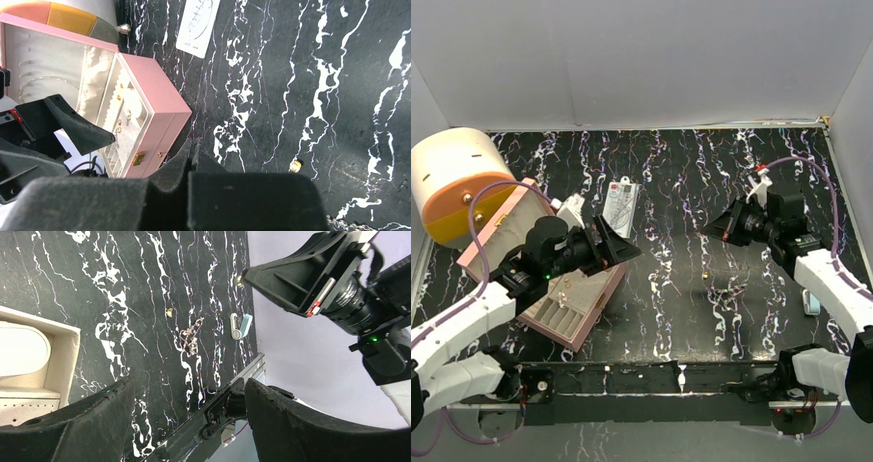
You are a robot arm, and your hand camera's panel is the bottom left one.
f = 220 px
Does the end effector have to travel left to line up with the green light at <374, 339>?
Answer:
no
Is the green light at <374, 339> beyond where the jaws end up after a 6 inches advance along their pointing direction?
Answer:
no
